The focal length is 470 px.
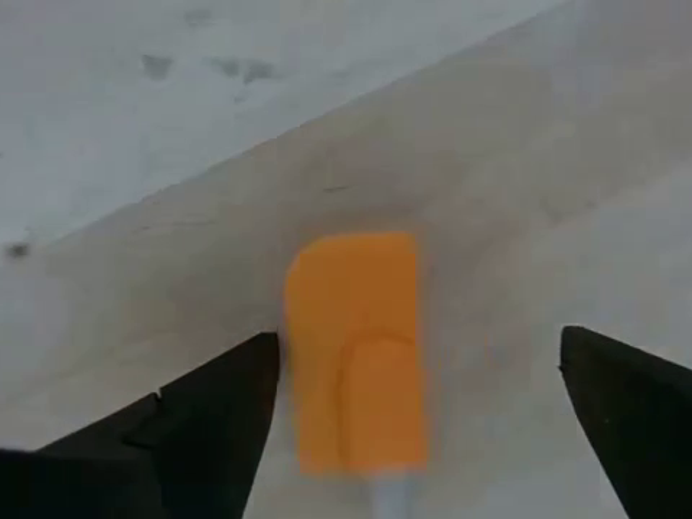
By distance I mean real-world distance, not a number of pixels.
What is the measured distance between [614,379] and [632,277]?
0.050 meters

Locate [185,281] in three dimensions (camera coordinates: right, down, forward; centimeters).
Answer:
(-3.7, 0.5, 11.1)

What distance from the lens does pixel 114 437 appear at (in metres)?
0.062

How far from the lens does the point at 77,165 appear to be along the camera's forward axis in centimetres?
10.5

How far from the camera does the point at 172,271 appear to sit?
0.361 feet

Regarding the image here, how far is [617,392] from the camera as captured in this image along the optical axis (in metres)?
0.082

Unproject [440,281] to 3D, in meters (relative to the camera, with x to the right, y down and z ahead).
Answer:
(0.024, 0.006, 0.116)

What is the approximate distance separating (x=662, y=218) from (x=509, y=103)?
0.052 meters

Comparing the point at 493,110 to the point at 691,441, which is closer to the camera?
the point at 691,441

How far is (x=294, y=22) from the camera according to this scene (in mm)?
104

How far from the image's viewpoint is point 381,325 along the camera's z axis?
0.110 m

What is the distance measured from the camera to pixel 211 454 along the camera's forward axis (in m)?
0.075

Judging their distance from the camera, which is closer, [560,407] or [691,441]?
[691,441]

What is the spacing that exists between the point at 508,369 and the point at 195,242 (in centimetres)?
8.5

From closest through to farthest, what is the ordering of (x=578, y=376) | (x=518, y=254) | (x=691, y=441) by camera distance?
(x=691, y=441), (x=578, y=376), (x=518, y=254)

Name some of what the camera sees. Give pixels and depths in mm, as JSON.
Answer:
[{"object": "orange spatula", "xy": [356, 346], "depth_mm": 110}]

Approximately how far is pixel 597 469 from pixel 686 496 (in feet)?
0.233

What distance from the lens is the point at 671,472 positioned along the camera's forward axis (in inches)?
2.73
